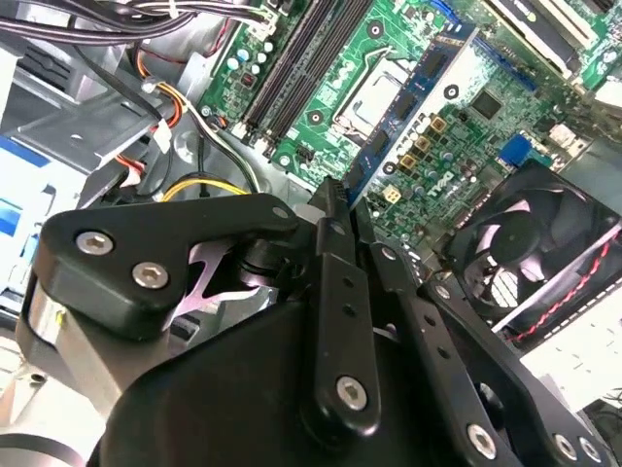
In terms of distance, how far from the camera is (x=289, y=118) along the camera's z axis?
11.74 inches

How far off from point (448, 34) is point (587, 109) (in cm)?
15.5

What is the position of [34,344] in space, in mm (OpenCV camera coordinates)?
(-59, 25, 82)

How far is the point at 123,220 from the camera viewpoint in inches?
3.29

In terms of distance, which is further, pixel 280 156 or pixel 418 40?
pixel 280 156

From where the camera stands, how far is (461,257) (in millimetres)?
285

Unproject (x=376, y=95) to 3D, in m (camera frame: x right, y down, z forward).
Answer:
(0.050, -0.101, 0.289)

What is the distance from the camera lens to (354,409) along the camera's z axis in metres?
0.063

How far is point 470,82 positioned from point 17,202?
0.969 ft

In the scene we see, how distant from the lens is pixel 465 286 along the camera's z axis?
0.890 ft

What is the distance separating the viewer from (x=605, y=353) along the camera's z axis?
0.205 m

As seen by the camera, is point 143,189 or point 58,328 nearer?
point 58,328

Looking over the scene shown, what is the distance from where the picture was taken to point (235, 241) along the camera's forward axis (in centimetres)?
10.3

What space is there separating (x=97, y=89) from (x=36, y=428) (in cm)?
33.4

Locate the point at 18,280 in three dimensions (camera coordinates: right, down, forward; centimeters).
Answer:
(-15.0, 2.6, 19.6)

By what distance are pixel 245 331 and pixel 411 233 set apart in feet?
0.977

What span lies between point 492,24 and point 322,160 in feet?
0.491

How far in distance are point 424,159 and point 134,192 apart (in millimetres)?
227

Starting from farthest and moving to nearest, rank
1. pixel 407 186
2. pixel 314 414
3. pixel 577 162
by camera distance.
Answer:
pixel 407 186 → pixel 577 162 → pixel 314 414

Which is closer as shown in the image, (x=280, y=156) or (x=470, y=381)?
(x=470, y=381)

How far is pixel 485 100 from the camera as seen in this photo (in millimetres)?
295

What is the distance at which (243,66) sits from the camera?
0.922 feet

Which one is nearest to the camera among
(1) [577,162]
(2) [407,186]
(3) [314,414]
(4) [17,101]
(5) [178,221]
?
(3) [314,414]
